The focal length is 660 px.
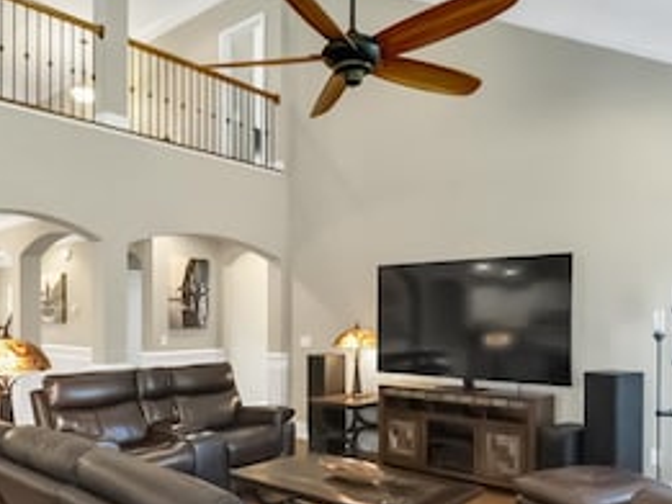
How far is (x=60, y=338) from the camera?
8.79 meters

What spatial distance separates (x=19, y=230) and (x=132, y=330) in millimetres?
2346

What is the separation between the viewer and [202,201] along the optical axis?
649cm

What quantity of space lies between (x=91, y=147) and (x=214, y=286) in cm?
332

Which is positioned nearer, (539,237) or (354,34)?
(354,34)

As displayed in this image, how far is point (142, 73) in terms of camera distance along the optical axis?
25.0 ft

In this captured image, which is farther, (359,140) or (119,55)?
(359,140)

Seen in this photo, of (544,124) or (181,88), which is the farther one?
(181,88)

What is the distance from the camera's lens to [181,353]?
7951 millimetres

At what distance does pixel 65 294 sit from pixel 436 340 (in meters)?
5.49

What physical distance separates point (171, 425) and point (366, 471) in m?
2.03

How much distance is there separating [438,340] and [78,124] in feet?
11.8

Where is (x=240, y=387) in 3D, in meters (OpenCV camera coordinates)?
(-1.25, 1.77, 8.34)

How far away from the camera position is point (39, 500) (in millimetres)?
2157

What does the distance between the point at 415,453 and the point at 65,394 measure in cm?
296

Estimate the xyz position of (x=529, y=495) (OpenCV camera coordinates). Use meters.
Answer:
(1.10, 1.41, 3.69)

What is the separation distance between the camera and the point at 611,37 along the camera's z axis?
5223 mm

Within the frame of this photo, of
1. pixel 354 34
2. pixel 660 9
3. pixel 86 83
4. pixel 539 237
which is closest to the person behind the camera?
pixel 354 34

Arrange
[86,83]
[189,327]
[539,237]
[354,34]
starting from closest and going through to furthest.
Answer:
[354,34] → [539,237] → [86,83] → [189,327]

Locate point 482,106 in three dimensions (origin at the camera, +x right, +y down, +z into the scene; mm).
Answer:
(1304, -1282, 6067)

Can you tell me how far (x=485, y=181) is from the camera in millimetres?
6005

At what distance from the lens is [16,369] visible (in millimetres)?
4012

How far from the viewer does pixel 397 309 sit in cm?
618
